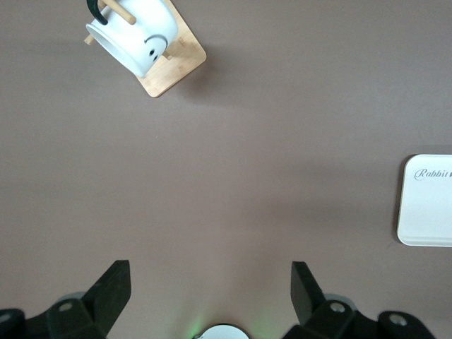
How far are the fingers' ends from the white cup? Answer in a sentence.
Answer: The straight-line distance between the gripper tips and the white cup is 30.3 centimeters.
